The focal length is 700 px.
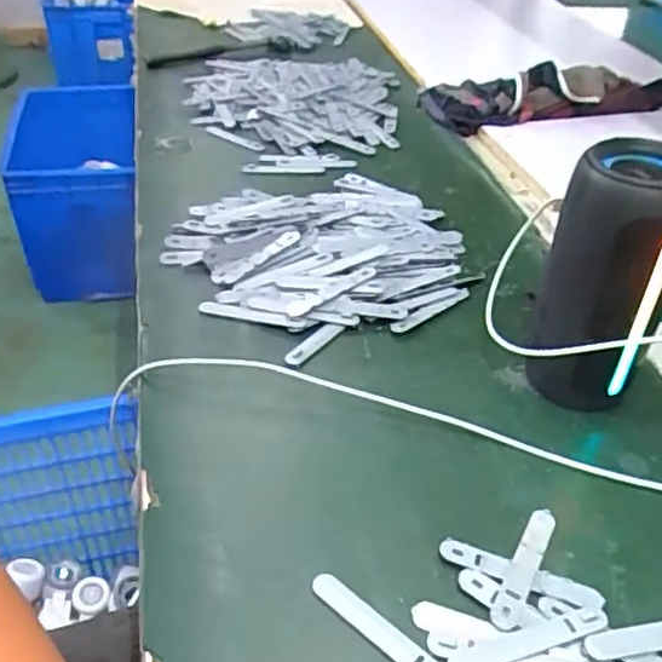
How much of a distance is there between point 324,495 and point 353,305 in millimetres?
194

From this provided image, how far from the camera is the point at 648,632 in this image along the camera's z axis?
0.378 meters

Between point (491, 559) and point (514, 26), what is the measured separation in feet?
3.999

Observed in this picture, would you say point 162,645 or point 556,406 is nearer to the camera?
point 162,645

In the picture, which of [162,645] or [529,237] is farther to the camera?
[529,237]

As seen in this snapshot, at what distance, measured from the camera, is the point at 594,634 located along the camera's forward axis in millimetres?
374

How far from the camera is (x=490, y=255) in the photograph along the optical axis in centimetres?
67.3

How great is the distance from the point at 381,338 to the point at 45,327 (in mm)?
1398

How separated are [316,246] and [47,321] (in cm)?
129.9

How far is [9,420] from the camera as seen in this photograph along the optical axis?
94.6 cm

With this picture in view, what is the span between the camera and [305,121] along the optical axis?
0.918 meters

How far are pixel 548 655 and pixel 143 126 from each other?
2.570 feet

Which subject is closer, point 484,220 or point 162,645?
point 162,645

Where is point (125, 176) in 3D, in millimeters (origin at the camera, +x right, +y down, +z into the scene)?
(-467, -351, 1603)

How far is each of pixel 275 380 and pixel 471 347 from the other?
0.535ft

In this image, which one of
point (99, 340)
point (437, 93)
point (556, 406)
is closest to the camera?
point (556, 406)

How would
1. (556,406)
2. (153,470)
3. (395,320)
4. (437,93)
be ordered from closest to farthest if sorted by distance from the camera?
(153,470) → (556,406) → (395,320) → (437,93)

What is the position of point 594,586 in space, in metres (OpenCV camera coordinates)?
(0.156, 0.151, 0.405)

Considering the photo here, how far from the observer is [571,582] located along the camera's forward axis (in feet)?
1.315

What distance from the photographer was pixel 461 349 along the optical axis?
22.53 inches

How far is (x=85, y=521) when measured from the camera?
1.115 m

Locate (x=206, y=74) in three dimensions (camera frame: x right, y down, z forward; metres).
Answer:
(-0.181, -0.372, 1.026)

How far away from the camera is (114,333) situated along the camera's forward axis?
1.693 m
